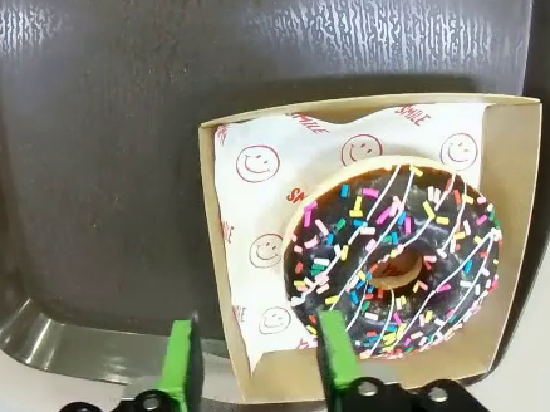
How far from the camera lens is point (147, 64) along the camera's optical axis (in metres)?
0.180

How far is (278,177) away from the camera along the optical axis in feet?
0.561

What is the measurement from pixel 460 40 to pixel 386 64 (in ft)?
0.115

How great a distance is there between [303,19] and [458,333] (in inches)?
6.47

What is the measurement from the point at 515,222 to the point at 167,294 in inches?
6.81

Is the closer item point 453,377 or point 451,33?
point 451,33

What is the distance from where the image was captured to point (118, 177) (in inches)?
7.98

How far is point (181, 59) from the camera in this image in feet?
0.590

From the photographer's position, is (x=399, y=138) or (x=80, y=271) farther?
(x=80, y=271)

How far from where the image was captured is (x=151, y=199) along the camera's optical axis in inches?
8.15

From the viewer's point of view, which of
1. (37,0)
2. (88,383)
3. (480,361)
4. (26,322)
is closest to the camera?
(37,0)

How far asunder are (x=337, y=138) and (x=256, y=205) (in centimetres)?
4.0

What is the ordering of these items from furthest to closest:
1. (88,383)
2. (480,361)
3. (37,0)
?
(88,383)
(480,361)
(37,0)

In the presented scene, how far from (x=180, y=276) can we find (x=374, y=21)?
0.499 feet

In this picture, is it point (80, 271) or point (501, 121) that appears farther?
point (80, 271)

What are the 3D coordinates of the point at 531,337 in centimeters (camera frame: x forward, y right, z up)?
(25.2, 16.6, -8.4)

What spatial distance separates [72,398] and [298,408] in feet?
0.530

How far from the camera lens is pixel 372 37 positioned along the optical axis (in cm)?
17.5

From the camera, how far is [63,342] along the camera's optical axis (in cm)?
23.6

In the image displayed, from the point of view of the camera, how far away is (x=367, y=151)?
0.560ft

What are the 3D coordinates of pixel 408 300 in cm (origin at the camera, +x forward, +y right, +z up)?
(18.3, 5.6, -4.0)

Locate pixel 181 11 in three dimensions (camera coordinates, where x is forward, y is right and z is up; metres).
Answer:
(0.171, -0.038, 0.079)

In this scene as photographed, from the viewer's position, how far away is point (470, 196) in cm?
16.7
